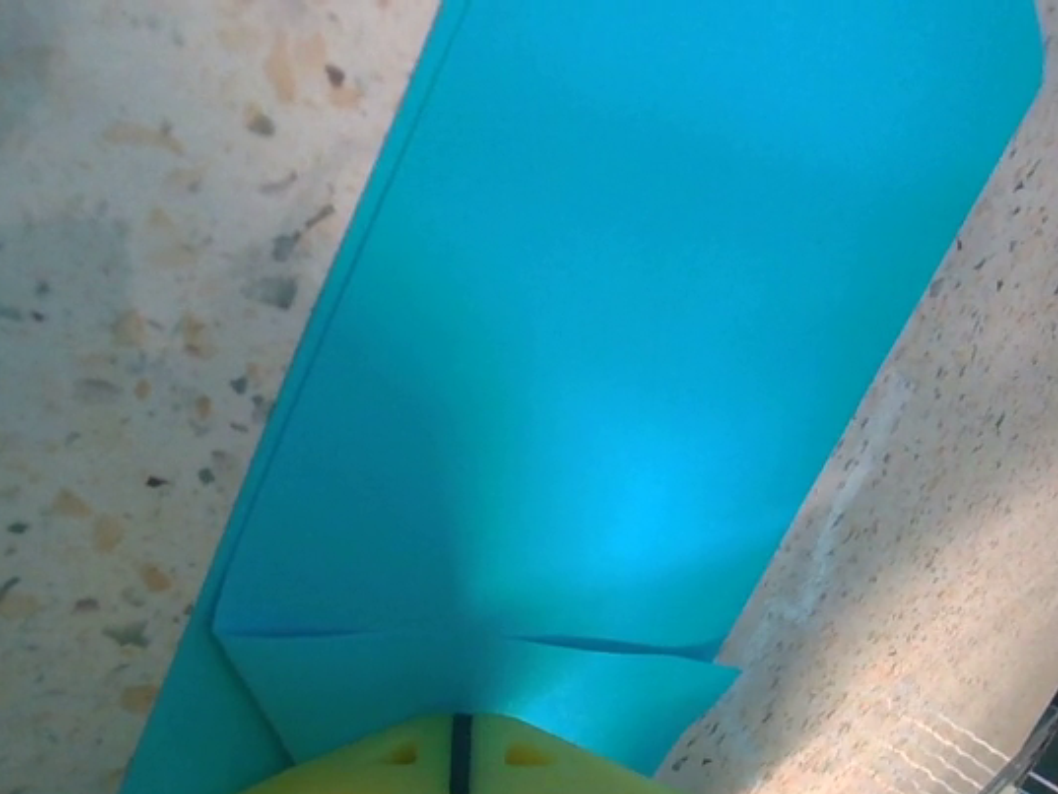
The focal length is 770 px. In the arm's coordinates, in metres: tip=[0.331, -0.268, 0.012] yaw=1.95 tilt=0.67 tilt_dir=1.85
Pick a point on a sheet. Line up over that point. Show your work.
Sheet: at (649, 355)
Spot straight below the gripper: (450, 741)
Error right in the picture ≈ 0.028 m
Error up in the picture ≈ 0.044 m
Picture right, in the arm's axes = (cos(yaw), sin(yaw)) = (cos(1.95), sin(1.95)) = (-0.370, 0.929)
Picture up, in the arm's axes = (-sin(yaw), cos(yaw)) = (-0.929, -0.370)
Move = error right × picture right + error up × picture up = 0.028 × (-0.370, 0.929) + 0.044 × (-0.929, -0.370) = (-0.051, 0.010) m
New position = tip + move = (0.331, -0.268) + (-0.051, 0.010) = (0.280, -0.258) m
Length of the move = √((-0.051)² + 0.010²) = 0.052 m
Lined up before the move (within 0.02 m)? 0.052 ≥ 0.02, so no
